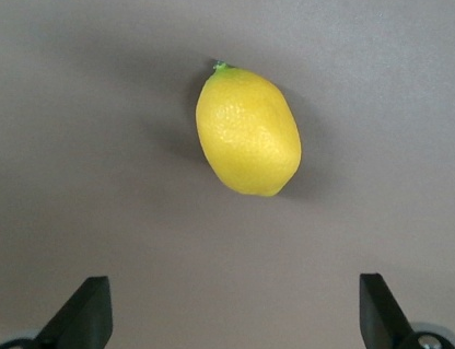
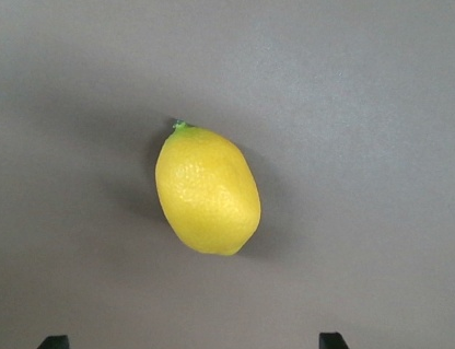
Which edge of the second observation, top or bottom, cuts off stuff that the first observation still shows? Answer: bottom
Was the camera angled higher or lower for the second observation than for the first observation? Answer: higher
